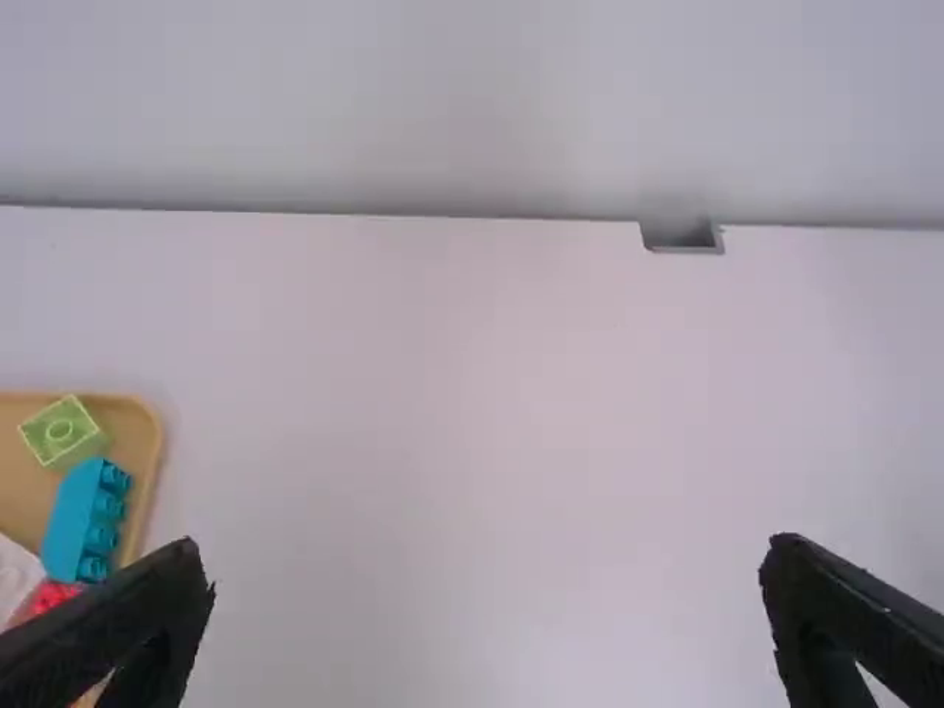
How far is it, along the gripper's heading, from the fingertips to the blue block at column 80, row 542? About 14.6 cm, forward only.
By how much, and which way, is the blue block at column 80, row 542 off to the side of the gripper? Approximately 20.3 cm to the left.
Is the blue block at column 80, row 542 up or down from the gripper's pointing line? You'd move down.
